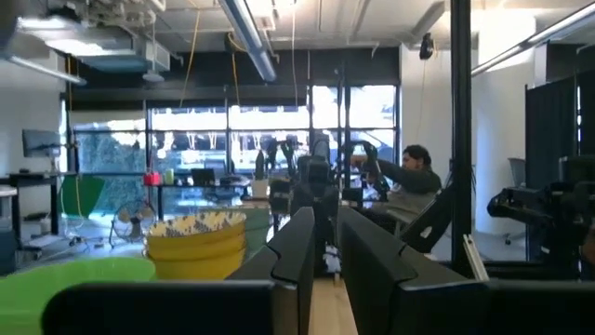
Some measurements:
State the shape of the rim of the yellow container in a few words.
Round, seen as an oval
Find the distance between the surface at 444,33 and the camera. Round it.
4.1m
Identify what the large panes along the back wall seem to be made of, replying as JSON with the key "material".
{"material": "glass"}
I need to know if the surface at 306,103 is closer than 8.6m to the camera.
yep
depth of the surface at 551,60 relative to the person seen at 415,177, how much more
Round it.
1.6m
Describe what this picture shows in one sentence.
A robot gripper's dark fingers point into a bright workshop-like room with large windows, where a person sits among robotic equipment and colourful round containers stand on the left.
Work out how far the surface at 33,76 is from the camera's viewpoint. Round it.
4.0m
